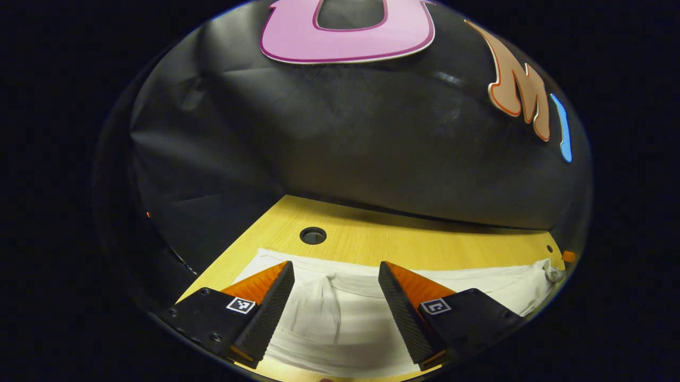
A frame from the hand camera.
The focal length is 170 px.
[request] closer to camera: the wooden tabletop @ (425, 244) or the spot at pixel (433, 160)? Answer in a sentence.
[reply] Of the two, the wooden tabletop @ (425, 244) and the spot at pixel (433, 160), the one nearest the camera is the spot at pixel (433, 160).
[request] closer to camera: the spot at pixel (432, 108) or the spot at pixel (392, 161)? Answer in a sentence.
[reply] Of the two, the spot at pixel (432, 108) and the spot at pixel (392, 161), the one nearest the camera is the spot at pixel (432, 108).
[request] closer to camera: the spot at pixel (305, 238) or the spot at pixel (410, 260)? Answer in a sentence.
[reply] Of the two, the spot at pixel (305, 238) and the spot at pixel (410, 260), the one nearest the camera is the spot at pixel (410, 260).
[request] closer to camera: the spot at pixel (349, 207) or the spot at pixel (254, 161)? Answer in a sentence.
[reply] Of the two, the spot at pixel (349, 207) and the spot at pixel (254, 161), the one nearest the camera is the spot at pixel (254, 161).
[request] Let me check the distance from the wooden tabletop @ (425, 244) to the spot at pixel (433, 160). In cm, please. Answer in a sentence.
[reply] distance from the wooden tabletop @ (425, 244) to the spot at pixel (433, 160) is roughly 20 cm
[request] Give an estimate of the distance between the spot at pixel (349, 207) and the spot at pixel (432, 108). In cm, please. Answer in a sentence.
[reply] Going straight from the spot at pixel (349, 207) to the spot at pixel (432, 108) covers 32 cm.
